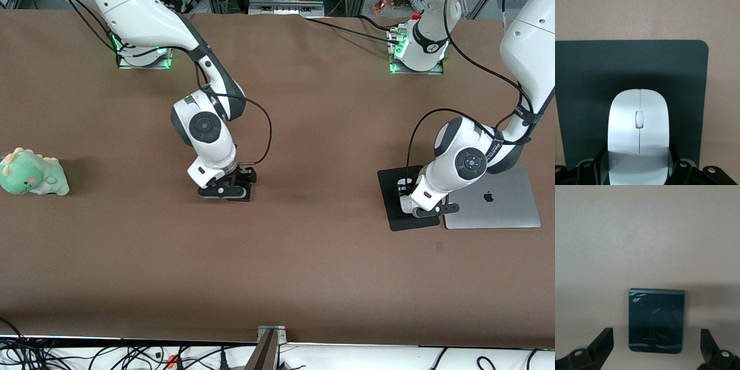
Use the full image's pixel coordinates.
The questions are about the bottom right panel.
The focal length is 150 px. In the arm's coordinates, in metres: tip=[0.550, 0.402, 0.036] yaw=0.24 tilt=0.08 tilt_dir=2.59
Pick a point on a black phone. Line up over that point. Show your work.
Black phone: at (656, 320)
Spot straight below the gripper: (660, 323)
Offset right in the picture ≈ -0.006 m
Offset up in the picture ≈ 0.004 m
Picture right, in the arm's axes = (cos(yaw), sin(yaw)) = (cos(0.24), sin(0.24)) = (0.971, 0.238)
Picture up, in the arm's axes = (-sin(yaw), cos(yaw)) = (-0.238, 0.971)
Move = offset right × picture right + offset up × picture up = -0.006 × (0.971, 0.238) + 0.004 × (-0.238, 0.971) = (-0.007, 0.002) m
Target = tip + move = (0.550, 0.402) + (-0.007, 0.002) = (0.543, 0.404) m
Distance to move = √((-0.007)² + 0.002²) = 0.007 m
Lined up before the move (within 0.02 m)? 0.007 < 0.02, so yes
